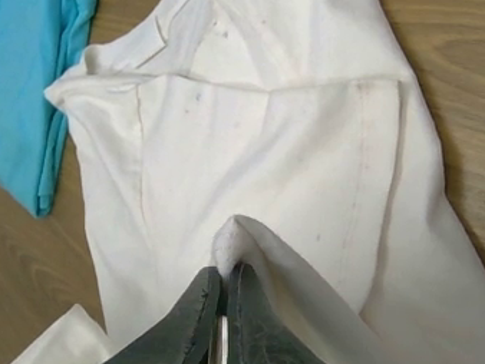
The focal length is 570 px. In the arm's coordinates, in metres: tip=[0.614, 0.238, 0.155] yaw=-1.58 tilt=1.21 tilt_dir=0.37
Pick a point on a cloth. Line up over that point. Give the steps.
Cloth: pixel (26, 7)
Going straight down, the gripper lands at: (422, 284)
Offset right in the image: about -0.327 m
Offset up in the image: about 0.240 m
Image right, in the arm's axes = (cos(yaw), sin(yaw)) = (cos(-1.58), sin(-1.58)) = (-0.009, -1.000)
Image up, in the arm's axes = (-sin(yaw), cos(yaw)) = (1.000, -0.009)
Move = offset right * image right + offset up * image up = -0.327 * (-0.009, -1.000) + 0.240 * (1.000, -0.009) = (0.243, 0.325) m
Goal = tip + move = (0.614, 0.238) + (0.243, 0.325) = (0.857, 0.563) m
Distance to move = sqrt(0.243^2 + 0.325^2) = 0.406 m
Lined up before moving (within 0.02 m)? 0.406 >= 0.02, so no
